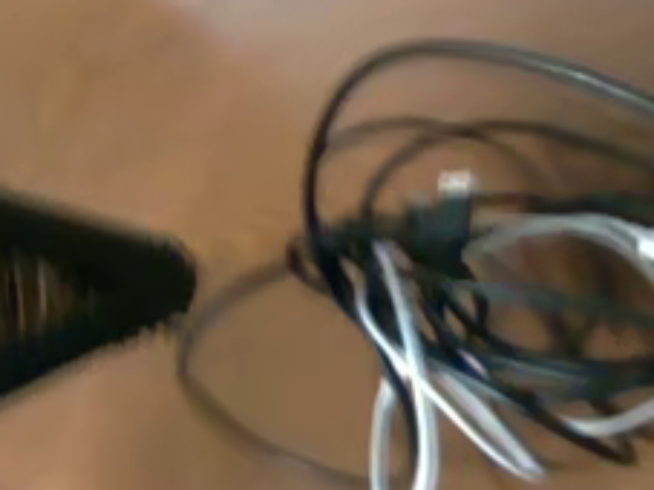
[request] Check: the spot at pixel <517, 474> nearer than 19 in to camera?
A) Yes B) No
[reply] A)
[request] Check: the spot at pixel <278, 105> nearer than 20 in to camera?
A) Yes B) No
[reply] B)
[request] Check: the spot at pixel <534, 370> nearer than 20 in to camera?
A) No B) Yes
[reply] B)
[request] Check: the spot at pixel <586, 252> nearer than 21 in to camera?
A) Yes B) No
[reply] A)
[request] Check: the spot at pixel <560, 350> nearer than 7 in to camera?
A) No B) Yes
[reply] A)
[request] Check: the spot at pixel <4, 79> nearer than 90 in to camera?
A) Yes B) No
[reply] A)
